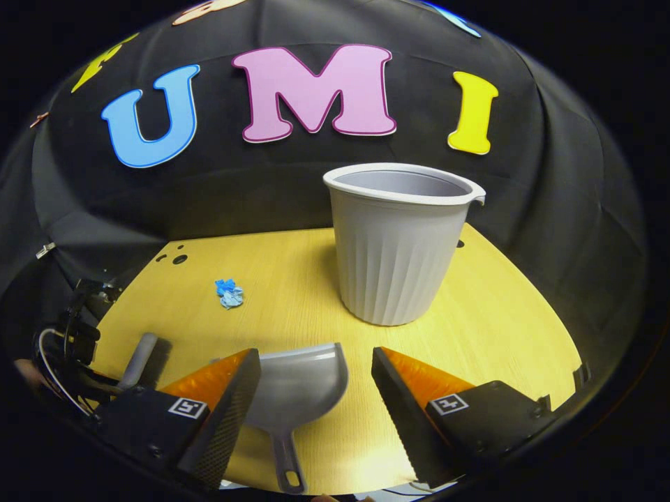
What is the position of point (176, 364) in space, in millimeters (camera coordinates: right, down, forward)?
(-261, 220, 256)

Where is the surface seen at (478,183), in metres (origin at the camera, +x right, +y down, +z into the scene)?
(0.445, -0.233, 0.552)

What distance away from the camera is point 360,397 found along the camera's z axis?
9.19 inches

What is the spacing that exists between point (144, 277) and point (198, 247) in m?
0.219

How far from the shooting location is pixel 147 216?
1.830 ft

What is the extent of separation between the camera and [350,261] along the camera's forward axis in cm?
30.7

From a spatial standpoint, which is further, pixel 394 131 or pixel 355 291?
pixel 394 131

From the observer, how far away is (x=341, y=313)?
14.97 inches

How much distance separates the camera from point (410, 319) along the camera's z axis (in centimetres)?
33.4

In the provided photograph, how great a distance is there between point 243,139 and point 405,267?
0.496 metres

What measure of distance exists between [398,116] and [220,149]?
45.8cm

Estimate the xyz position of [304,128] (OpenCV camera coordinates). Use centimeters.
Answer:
(-6.3, -33.2, 45.5)

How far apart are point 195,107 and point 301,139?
0.302 meters

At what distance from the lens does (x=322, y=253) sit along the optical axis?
56.4cm

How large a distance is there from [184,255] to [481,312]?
31.62 inches

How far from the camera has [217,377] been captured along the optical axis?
0.295 feet

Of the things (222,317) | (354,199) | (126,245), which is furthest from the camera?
(126,245)

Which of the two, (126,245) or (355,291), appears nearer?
(355,291)

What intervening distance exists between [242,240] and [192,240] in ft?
0.709

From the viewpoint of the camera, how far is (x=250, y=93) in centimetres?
36.9

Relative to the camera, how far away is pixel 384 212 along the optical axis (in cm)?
22.9

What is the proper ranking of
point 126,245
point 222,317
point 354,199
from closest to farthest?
point 354,199, point 222,317, point 126,245
